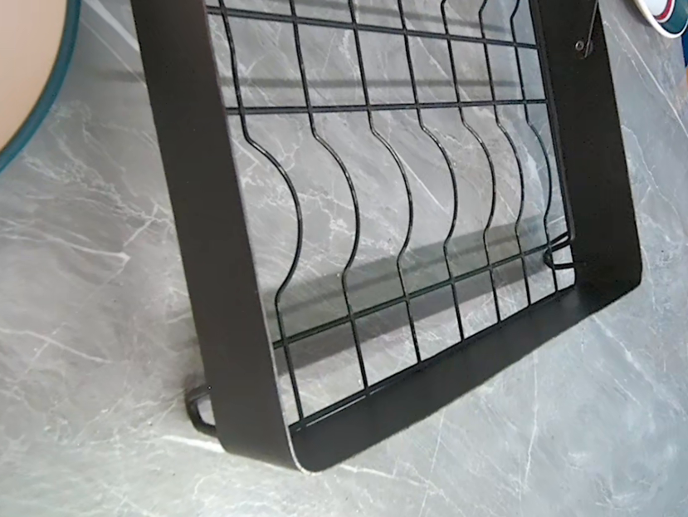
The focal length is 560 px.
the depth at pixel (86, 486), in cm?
about 21.1 cm
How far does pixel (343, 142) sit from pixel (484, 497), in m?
about 0.217 m
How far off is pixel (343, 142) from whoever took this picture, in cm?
about 28.7 cm
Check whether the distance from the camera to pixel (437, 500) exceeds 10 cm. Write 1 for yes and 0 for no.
1
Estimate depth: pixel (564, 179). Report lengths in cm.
about 38.2 cm
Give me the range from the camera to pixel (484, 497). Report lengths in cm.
about 33.5 cm
